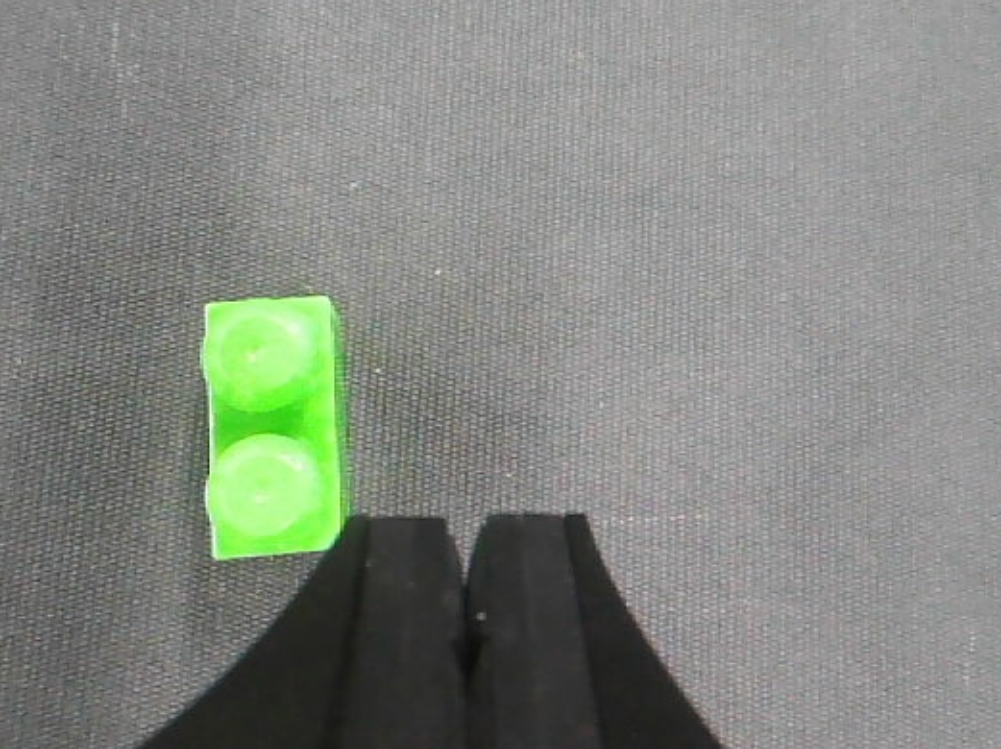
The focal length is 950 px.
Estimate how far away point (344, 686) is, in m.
0.079
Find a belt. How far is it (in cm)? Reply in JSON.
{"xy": [779, 179], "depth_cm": 27.2}
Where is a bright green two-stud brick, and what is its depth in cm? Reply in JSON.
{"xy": [273, 431], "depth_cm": 21.4}
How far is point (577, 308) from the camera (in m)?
0.263
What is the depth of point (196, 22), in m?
0.270
